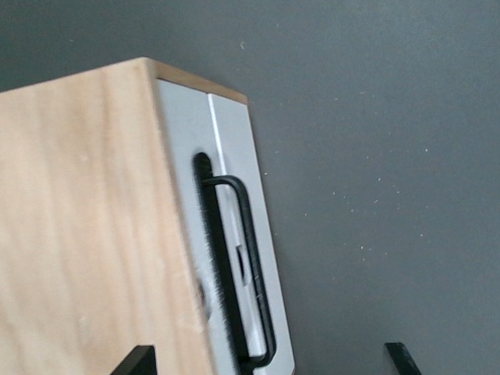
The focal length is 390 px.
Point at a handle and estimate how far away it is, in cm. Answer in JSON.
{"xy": [248, 363], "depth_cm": 33.8}
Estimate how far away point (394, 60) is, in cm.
41.8
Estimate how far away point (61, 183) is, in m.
0.279
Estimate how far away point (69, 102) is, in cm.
26.7
